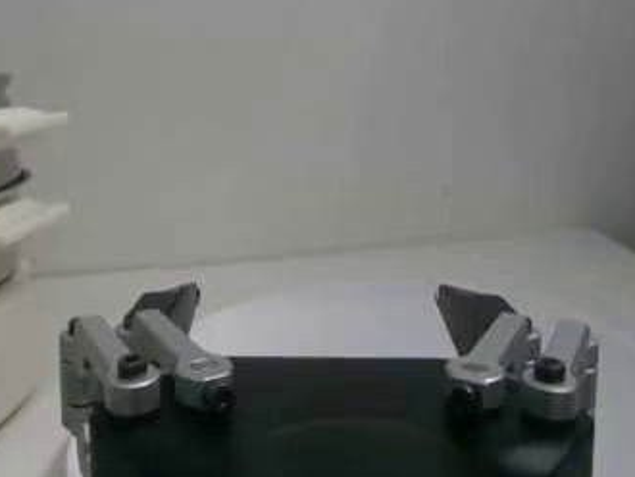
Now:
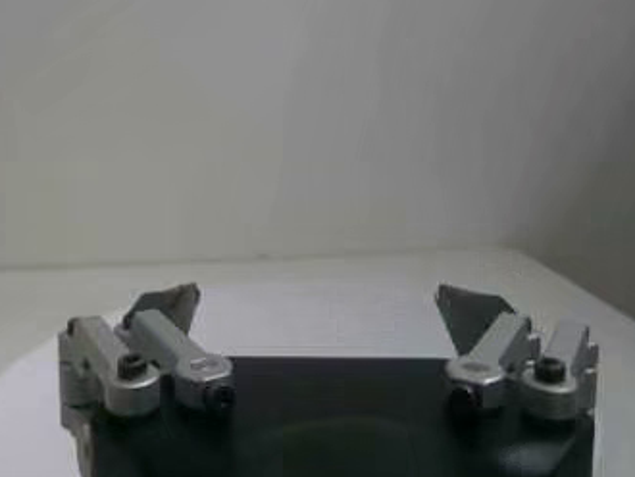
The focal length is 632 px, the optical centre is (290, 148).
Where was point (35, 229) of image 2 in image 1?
[114, 234]
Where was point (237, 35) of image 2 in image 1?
[294, 33]
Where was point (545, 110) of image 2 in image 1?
[616, 85]
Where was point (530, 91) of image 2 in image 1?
[599, 66]
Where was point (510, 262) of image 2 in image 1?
[586, 244]
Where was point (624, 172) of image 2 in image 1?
out of view
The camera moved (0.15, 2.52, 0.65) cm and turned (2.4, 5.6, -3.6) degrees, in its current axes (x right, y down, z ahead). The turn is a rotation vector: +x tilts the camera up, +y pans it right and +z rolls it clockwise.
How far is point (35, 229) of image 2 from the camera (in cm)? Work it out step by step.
In image 1: (114, 234)
Lens distortion: small
Corrected for the turn = (114, 234) rotated by (-2.4, -5.6, 3.6) degrees = (38, 251)
Shift in y = 251 - 229 = 22 px
Pixels from centre = 251 - 148 = 103 px
Depth = (focal length * move down - pixels from centre * move ahead) / shift = (632 * 2.52 - 103 * 0.65) / 22 = (1592.64 - 66.95) / 22 = 1525.69 / 22 = 69.3 cm
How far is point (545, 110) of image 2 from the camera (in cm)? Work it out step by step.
In image 1: (616, 85)
Lens distortion: small
Corrected for the turn = (616, 85) rotated by (-2.4, -5.6, 3.6) degrees = (543, 132)
Shift in y = 132 - 110 = 22 px
Pixels from centre = 132 - 148 = -16 px
Depth = (focal length * move down - pixels from centre * move ahead) / shift = (632 * 2.52 - (-16) * 0.65) / 22 = (1592.64 - (-10.4)) / 22 = 1603.04 / 22 = 72.9 cm
